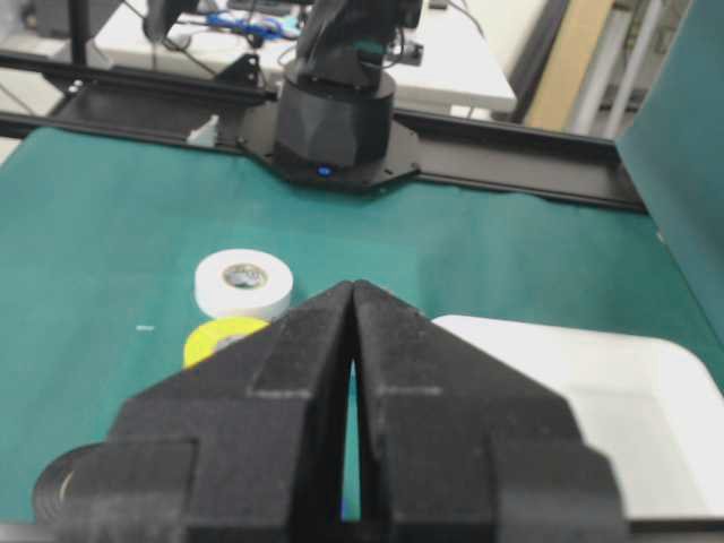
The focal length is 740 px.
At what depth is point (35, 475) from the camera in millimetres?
433

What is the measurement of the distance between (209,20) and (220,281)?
2.574 ft

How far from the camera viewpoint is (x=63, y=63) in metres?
0.895

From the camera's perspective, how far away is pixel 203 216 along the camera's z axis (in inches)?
26.95

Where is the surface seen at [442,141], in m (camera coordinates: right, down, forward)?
(0.105, -0.173, 0.908)

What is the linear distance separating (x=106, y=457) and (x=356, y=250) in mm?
610

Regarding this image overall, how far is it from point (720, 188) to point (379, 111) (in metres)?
0.338

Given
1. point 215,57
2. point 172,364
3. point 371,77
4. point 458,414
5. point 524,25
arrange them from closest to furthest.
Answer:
1. point 458,414
2. point 172,364
3. point 371,77
4. point 215,57
5. point 524,25

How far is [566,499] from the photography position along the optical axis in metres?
0.067

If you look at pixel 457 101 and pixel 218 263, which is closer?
pixel 218 263

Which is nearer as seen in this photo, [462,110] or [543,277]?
[543,277]

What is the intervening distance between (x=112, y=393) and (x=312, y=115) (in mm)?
367

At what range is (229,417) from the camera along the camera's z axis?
0.078 meters

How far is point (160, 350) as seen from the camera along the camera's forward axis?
0.533 m

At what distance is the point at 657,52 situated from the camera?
284.3cm

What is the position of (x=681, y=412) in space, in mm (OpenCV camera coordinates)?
(246, 99, 558)

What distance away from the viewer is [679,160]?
78.0 centimetres

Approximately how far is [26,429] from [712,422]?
1.529 ft

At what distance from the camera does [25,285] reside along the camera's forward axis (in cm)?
56.7

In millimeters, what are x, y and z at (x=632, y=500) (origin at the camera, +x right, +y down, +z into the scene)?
(183, 146, 489)

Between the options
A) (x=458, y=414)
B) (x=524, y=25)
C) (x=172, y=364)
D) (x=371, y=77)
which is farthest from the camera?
(x=524, y=25)

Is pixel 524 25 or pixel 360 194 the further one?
pixel 524 25

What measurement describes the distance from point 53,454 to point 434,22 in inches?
50.07
